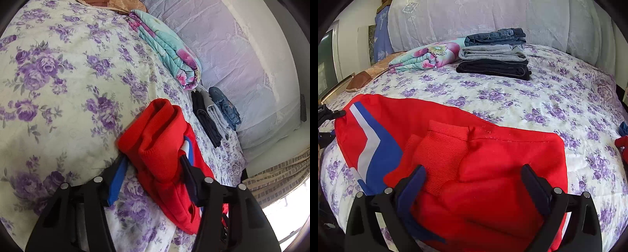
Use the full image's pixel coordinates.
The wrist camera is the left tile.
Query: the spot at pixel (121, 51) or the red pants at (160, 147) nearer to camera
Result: the red pants at (160, 147)
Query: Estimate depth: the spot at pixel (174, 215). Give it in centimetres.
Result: Approximately 10.3 cm.
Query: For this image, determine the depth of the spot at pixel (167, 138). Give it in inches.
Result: It's 4.3 in away.
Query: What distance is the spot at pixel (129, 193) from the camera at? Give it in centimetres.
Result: Maybe 9.8 cm.
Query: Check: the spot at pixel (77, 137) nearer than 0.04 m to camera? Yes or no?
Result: No
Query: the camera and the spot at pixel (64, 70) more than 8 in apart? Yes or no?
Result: No
